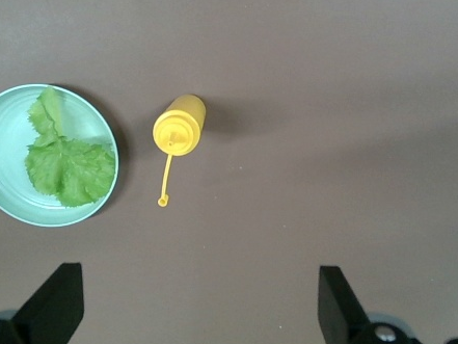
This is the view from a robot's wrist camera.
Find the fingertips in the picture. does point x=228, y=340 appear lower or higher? lower
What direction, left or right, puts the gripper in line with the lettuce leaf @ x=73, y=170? left
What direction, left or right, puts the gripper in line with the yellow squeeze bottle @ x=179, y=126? left
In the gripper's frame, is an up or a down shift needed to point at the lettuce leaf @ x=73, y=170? down
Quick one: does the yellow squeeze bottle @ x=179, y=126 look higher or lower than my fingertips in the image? higher
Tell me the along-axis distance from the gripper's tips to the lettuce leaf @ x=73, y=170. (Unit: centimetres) 38.4 cm
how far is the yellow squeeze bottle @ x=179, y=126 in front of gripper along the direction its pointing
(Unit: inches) 9.5 in
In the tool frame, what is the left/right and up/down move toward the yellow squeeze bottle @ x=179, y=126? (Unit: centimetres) left: 3.8 cm and up: 3.4 cm
